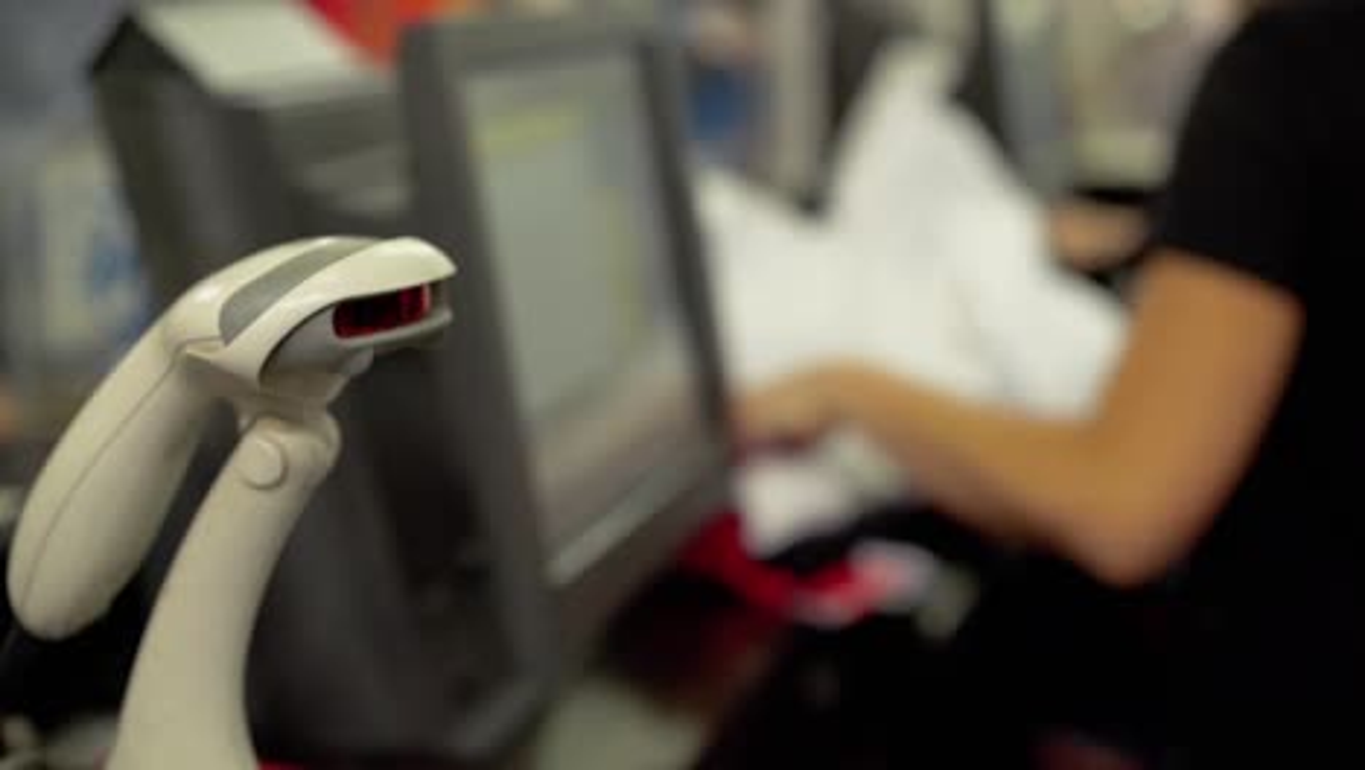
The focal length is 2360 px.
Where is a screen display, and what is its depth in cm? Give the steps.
Position in the image: (581, 275)
Endpoints: (552, 59), (611, 508)
Size in pixels = √((611 - 552)² + (508 - 59)²) = 453 px
True size ≈ 22.3 cm
Depth = focal length × true size / size in pixels = 2360 × 22.3 / 453 = 116.2 cm
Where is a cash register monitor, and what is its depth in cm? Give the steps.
Position in the image: (506, 389)
Endpoints: (412, 33), (511, 739)
Size in pixels = √((511 - 412)² + (739 - 33)²) = 713 px
True size ≈ 32.6 cm
Depth = focal length × true size / size in pixels = 2360 × 32.6 / 713 = 107.9 cm
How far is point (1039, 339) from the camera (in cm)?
147.7
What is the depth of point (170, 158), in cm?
99.4
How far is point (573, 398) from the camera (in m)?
1.145
